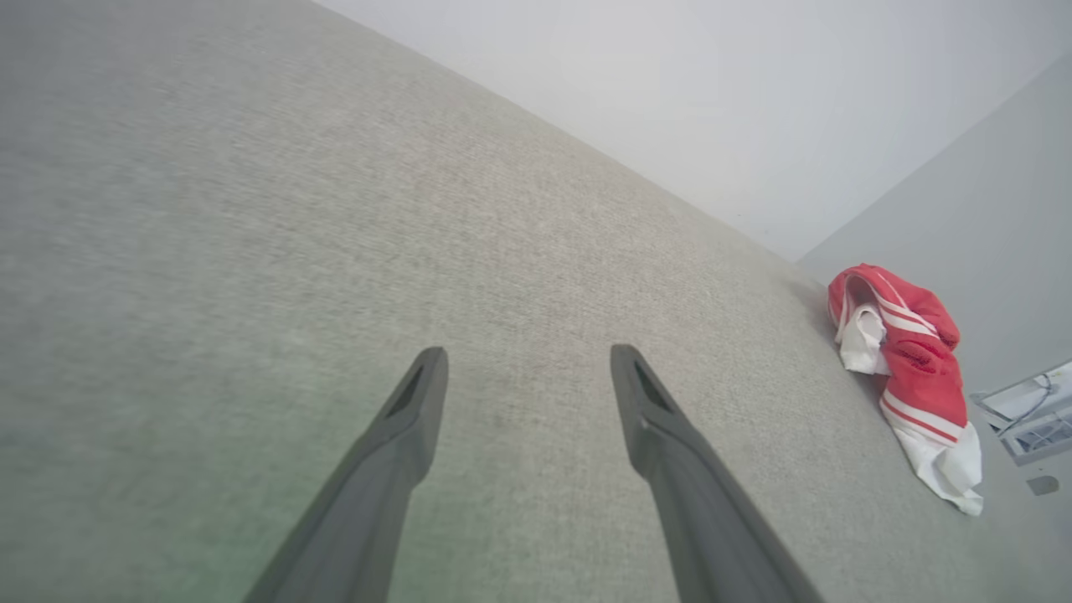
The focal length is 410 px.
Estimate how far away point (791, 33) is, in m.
0.47
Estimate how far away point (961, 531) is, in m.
0.27
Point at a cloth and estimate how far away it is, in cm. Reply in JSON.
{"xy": [891, 319], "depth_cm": 31.5}
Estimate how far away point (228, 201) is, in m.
0.16
